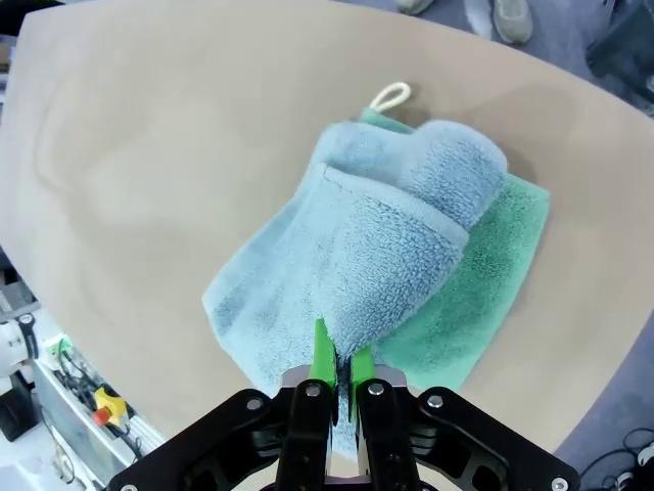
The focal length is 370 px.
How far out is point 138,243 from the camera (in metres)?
0.416

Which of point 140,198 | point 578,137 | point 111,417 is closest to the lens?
point 578,137

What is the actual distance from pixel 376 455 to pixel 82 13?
68.9 cm

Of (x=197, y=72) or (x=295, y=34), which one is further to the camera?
(x=197, y=72)

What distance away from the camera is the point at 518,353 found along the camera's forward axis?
0.853 ft

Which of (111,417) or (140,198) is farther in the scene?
(111,417)

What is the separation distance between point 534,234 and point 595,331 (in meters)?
0.104

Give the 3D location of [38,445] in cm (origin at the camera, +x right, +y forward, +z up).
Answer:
(-210.5, 180.8, -138.1)

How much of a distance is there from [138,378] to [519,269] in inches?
20.33

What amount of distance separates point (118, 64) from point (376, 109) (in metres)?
0.363

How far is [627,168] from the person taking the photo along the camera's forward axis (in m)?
0.201

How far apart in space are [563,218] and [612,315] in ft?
0.289

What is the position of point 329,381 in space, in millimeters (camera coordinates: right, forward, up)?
(0, 116, -41)

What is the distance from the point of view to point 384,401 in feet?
0.336

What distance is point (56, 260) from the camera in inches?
21.09

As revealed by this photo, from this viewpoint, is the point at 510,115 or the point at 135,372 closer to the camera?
the point at 510,115

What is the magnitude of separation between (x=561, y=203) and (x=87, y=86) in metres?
0.593

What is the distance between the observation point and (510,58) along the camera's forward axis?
0.222 m

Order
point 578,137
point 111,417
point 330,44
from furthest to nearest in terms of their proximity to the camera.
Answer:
point 111,417 → point 330,44 → point 578,137

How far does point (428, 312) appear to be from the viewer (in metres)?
0.254

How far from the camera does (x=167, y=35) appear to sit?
343 mm

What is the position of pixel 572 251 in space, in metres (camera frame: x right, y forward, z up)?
(0.179, 0.231, 0.003)

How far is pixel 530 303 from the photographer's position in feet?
0.821
